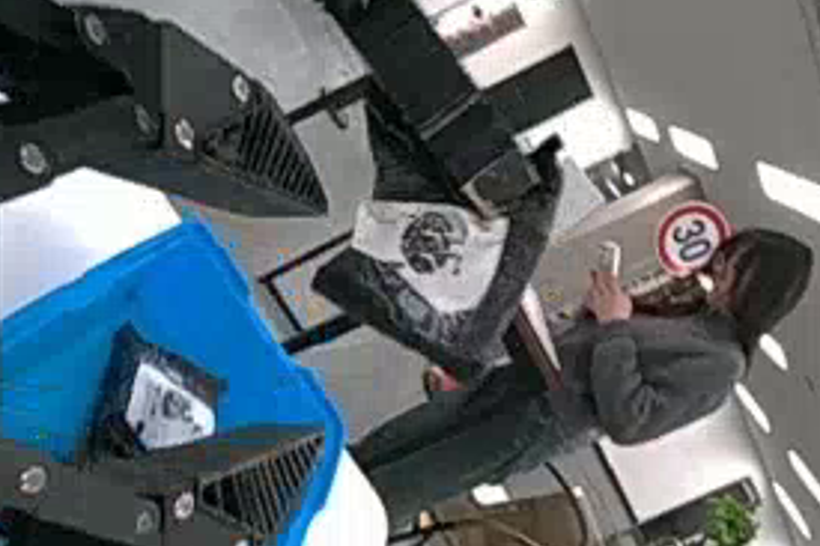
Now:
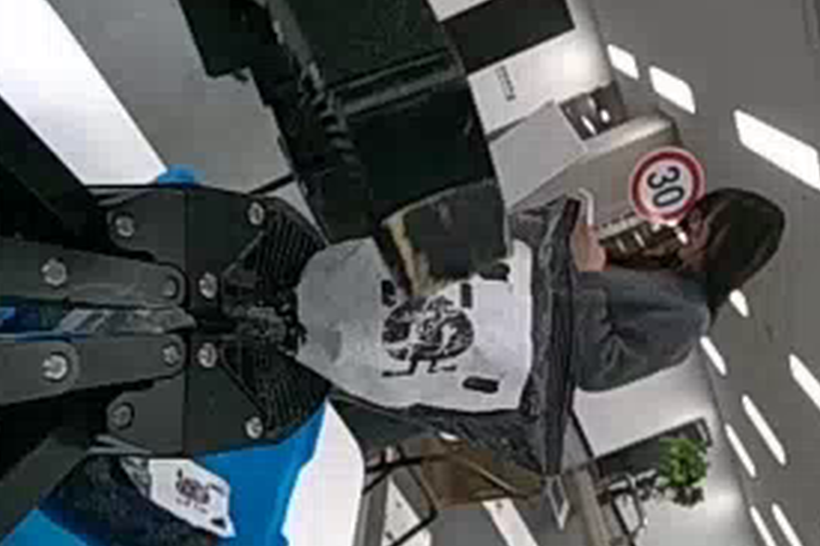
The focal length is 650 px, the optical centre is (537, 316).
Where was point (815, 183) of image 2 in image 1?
out of view
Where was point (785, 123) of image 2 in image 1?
[808, 171]
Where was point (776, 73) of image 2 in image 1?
[794, 123]
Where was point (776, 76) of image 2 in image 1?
[795, 126]
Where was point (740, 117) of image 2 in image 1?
[763, 168]
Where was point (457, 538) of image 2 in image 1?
out of view
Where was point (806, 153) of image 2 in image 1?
out of view
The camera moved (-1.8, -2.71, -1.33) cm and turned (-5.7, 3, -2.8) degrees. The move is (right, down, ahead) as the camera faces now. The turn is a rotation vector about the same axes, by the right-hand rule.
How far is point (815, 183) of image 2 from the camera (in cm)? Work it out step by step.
In image 1: out of view, so can't triangulate
Estimated depth: about 409.9 cm
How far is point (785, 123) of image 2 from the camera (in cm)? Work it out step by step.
In image 1: (808, 171)
Lens distortion: small
Without the rotation = (808, 171) rotated by (5.7, -3, 2.8) degrees = (784, 118)
Parallax in y = 118 - 123 = -5 px, too small to triangulate
Estimated depth: about 417.9 cm
